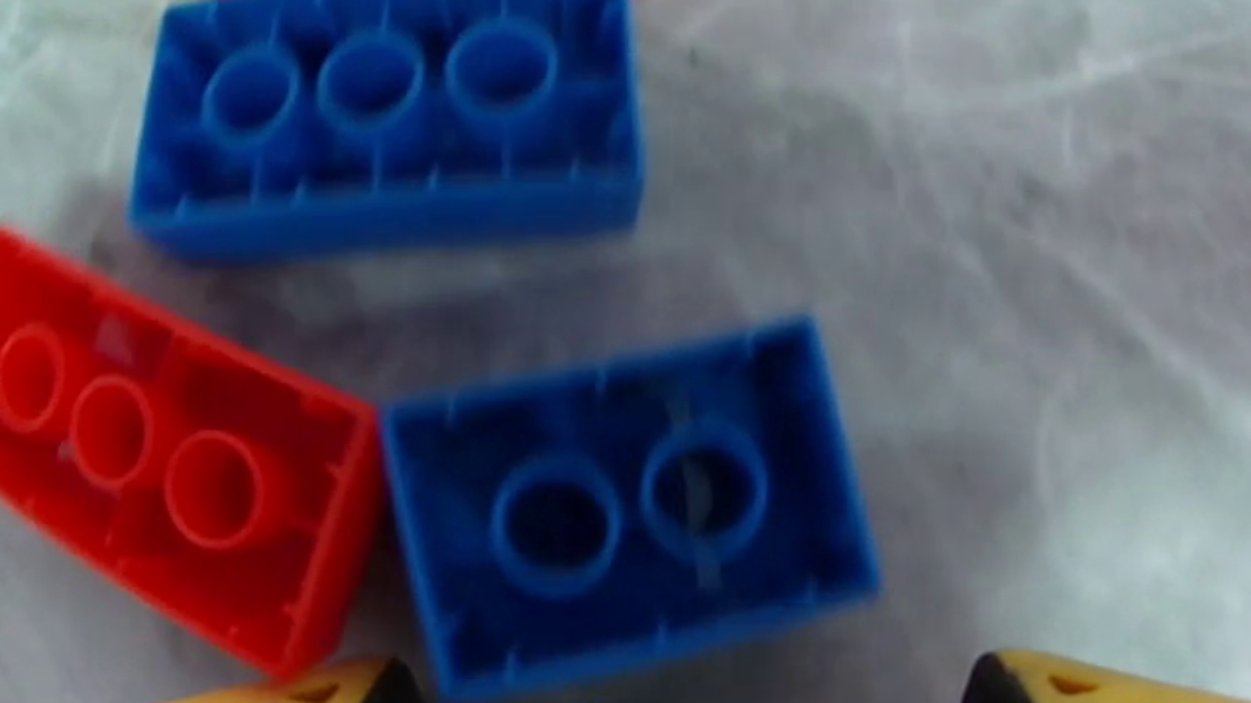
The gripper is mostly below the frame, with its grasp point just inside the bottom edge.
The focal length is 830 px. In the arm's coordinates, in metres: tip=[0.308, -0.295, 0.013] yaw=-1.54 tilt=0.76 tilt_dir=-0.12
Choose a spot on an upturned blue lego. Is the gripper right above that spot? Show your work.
Upturned blue lego: at (621, 503)
Going straight down, the gripper lands at: (705, 682)
Gap right in the picture ~ -0.012 m
Gap up in the picture ~ 0.023 m
Picture right, in the arm's axes = (cos(yaw), sin(yaw)) = (cos(-1.54), sin(-1.54)) = (0.031, -1.000)
Picture up, in the arm's axes = (-sin(yaw), cos(yaw)) = (1.000, 0.031)
Move = gap right * picture right + gap up * picture up = -0.012 * (0.031, -1.000) + 0.023 * (1.000, 0.031) = (0.023, 0.013) m
New position = tip + move = (0.308, -0.295) + (0.023, 0.013) = (0.331, -0.282) m
Length of the move = sqrt(0.023**2 + 0.013**2) = 0.026 m
Lined up (within 0.02 m)? 0.026 >= 0.02, so no
